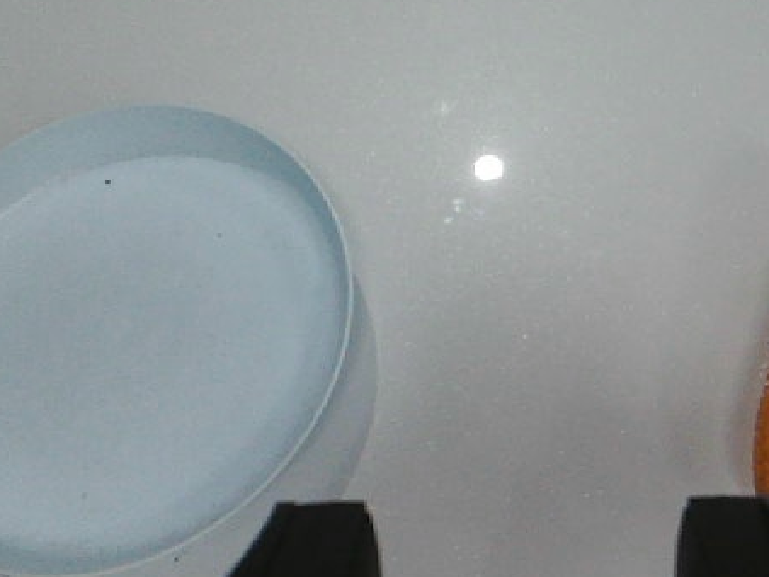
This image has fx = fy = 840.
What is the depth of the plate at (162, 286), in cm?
33.1
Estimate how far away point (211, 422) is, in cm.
31.2
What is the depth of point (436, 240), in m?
0.332
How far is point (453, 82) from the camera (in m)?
0.357
